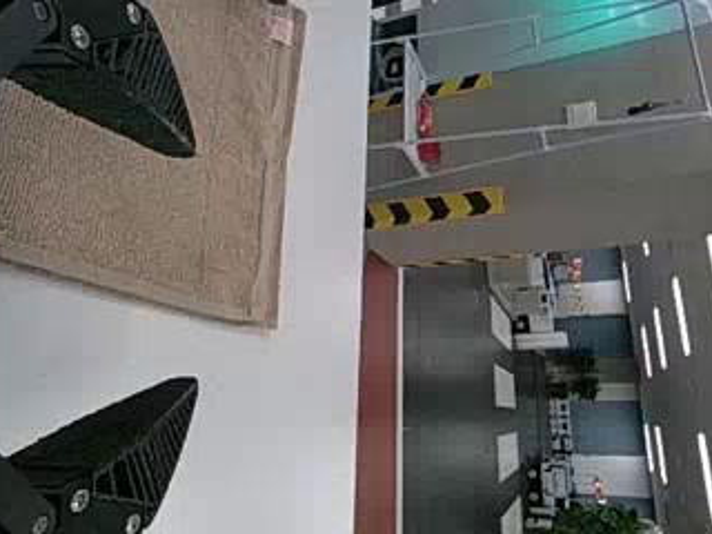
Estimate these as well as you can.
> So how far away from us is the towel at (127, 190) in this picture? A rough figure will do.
11in
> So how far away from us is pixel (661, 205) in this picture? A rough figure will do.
81in
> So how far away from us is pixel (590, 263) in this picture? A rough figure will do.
503in
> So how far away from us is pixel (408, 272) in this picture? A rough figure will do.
133in
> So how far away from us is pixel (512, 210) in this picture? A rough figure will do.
85in
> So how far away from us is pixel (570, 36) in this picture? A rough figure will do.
83in
